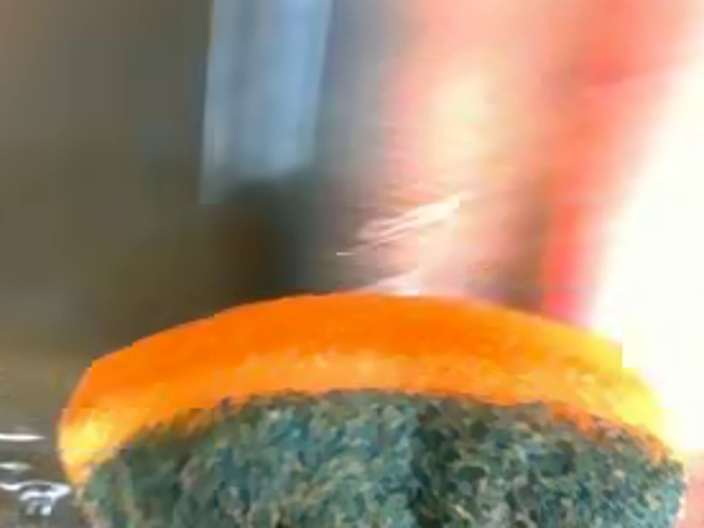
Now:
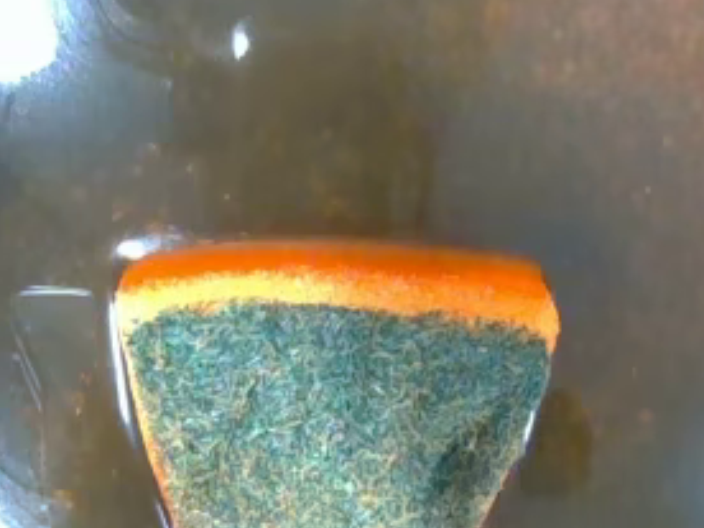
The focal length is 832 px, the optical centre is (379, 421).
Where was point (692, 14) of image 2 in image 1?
out of view
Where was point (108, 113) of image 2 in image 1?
out of view
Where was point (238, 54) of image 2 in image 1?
out of view
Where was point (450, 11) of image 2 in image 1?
out of view
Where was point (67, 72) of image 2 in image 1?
out of view
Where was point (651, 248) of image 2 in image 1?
out of view
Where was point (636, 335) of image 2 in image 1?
out of view
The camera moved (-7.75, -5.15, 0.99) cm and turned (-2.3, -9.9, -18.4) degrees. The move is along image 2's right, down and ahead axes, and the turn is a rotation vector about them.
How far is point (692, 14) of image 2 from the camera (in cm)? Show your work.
Match in image 1: out of view, so can't triangulate
Estimated depth ≈ 10.9 cm
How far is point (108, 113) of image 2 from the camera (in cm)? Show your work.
Match in image 1: out of view, so can't triangulate
Estimated depth ≈ 10.6 cm
